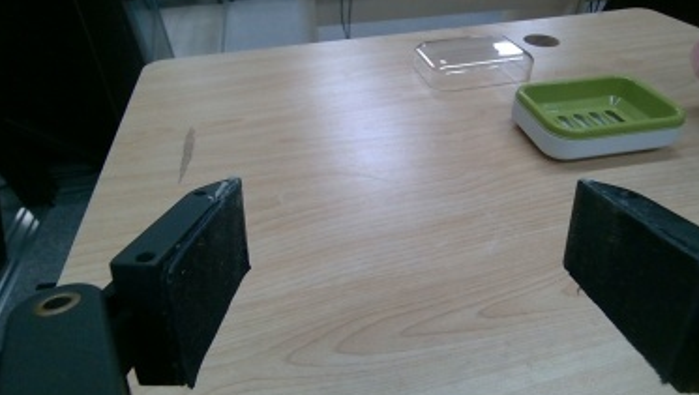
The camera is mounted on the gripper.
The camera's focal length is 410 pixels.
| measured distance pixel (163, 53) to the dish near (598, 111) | 178.1cm. |
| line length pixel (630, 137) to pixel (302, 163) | 28.7cm. |
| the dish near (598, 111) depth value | 39.8cm. |
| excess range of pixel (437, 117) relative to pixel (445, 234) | 12.5cm. |
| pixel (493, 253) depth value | 28.0cm. |
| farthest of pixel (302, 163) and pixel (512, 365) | Pixel (302, 163). |
